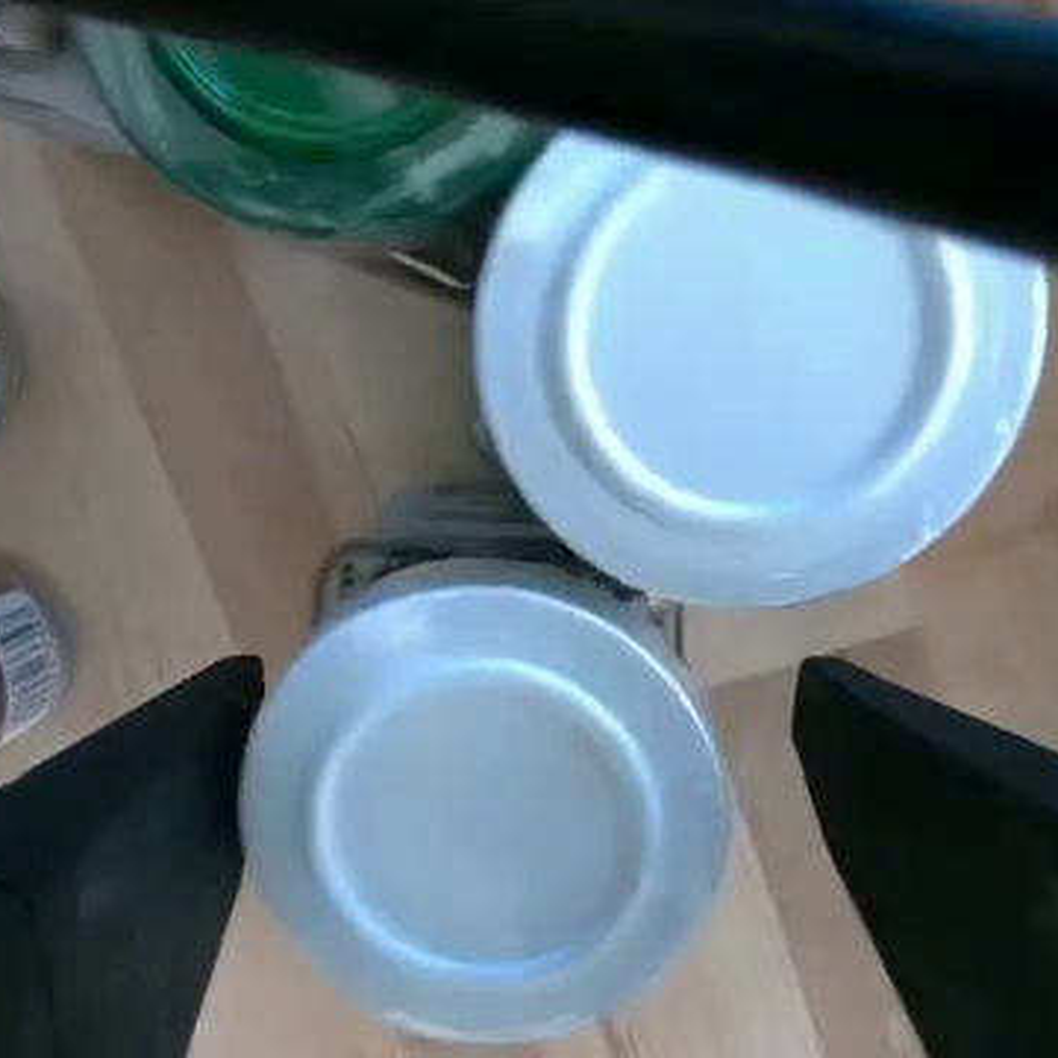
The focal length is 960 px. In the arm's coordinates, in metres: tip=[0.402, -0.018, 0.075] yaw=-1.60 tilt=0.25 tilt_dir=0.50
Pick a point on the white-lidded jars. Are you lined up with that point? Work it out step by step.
White-lidded jars: at (486, 815)
Going straight down, the gripper lands at: (530, 695)
Gap right in the image ≈ -0.004 m
Gap up in the image ≈ -0.003 m
Image right, in the arm's axes = (cos(yaw), sin(yaw)) = (cos(-1.60), sin(-1.60)) = (-0.029, -1.000)
Image up, in the arm's axes = (-sin(yaw), cos(yaw)) = (1.000, -0.029)
Move = gap right × image right + gap up × image up = -0.004 × (-0.029, -1.000) + (-0.003) × (1.000, -0.029) = (-0.003, 0.004) m
New position = tip + move = (0.402, -0.018) + (-0.003, 0.004) = (0.399, -0.014) m
Distance to move = √((-0.003)² + 0.004²) = 0.005 m
Lined up (within 0.02 m)? 0.005 < 0.02, so yes
